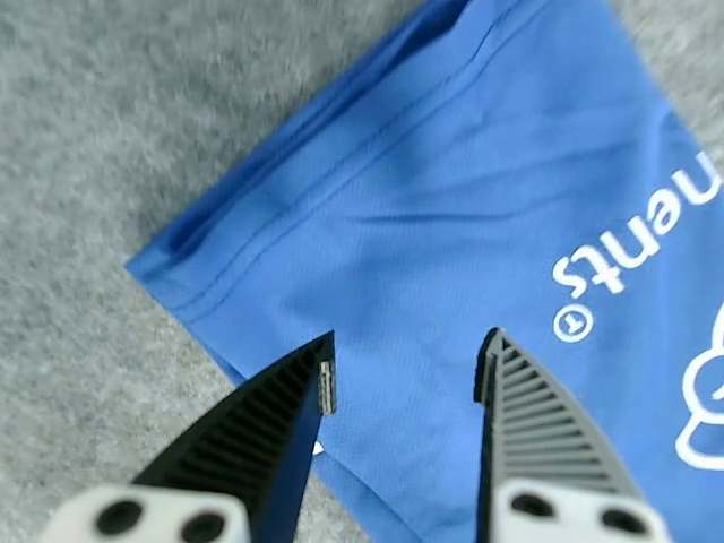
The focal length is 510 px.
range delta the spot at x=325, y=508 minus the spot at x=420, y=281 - 25 mm
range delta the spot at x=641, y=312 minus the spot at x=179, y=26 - 24 mm
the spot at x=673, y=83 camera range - 149 mm
